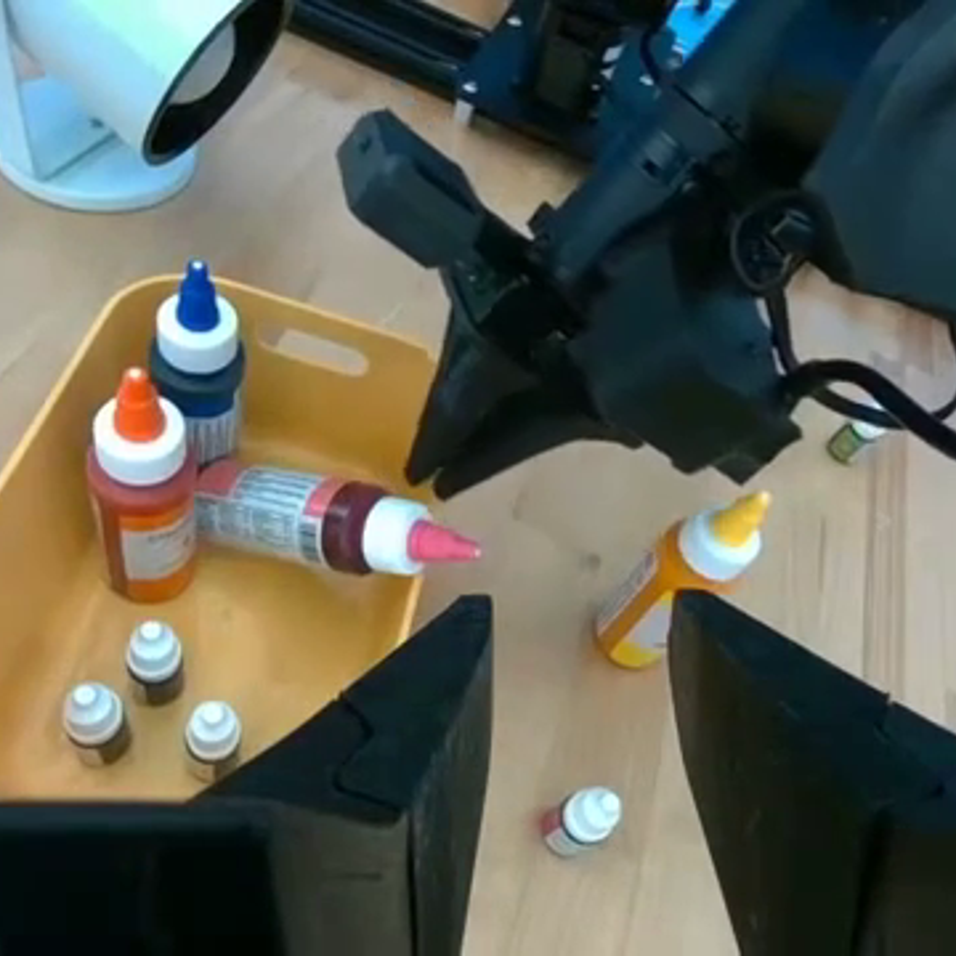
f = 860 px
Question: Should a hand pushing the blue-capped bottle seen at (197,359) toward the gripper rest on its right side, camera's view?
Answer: no

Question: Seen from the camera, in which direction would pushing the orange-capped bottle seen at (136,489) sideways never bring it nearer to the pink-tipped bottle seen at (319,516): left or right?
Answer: left

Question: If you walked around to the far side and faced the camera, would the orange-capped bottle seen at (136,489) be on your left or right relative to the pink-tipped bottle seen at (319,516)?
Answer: right

